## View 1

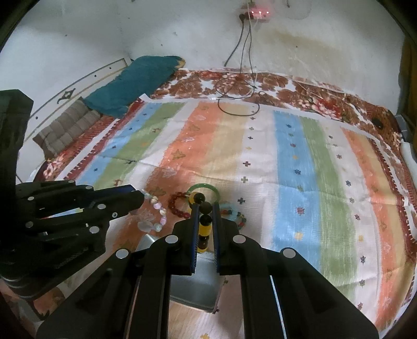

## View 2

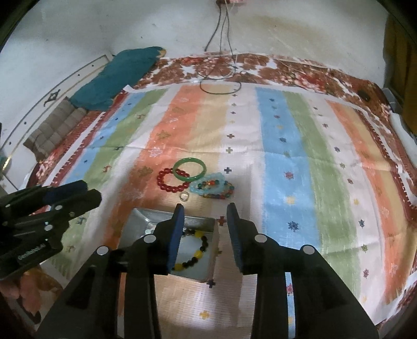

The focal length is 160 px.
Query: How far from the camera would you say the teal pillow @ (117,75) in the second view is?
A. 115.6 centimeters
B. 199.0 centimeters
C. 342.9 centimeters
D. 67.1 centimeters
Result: D. 67.1 centimeters
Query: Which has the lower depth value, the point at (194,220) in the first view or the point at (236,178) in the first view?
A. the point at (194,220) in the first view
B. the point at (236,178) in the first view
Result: A. the point at (194,220) in the first view
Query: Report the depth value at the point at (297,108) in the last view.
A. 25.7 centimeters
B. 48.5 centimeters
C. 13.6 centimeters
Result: B. 48.5 centimeters
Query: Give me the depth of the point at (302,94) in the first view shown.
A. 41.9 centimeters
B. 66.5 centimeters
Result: B. 66.5 centimeters
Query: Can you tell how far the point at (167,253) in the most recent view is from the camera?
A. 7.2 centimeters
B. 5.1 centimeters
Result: A. 7.2 centimeters
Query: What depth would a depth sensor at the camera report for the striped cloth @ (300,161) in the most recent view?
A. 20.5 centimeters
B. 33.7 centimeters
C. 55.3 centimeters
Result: B. 33.7 centimeters
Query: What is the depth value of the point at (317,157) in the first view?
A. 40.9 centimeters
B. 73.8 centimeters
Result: A. 40.9 centimeters
